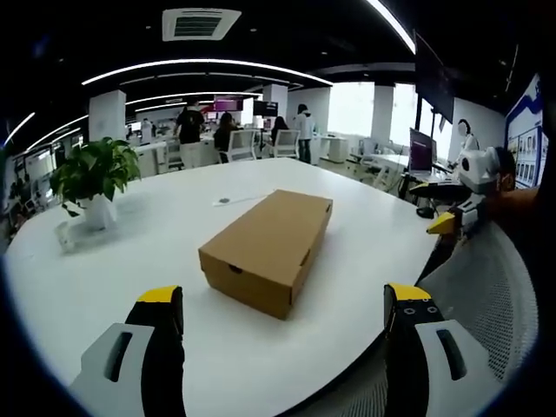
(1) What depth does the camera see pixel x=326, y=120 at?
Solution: Approx. 560.7 cm
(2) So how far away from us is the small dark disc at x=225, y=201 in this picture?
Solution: Approx. 63.3 cm
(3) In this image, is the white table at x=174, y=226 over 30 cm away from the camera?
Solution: Yes
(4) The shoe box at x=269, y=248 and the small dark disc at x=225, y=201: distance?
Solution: Approx. 41.6 cm
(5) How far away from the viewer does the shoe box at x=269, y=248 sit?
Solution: Approx. 27.1 cm
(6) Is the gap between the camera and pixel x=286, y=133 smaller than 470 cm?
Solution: Yes
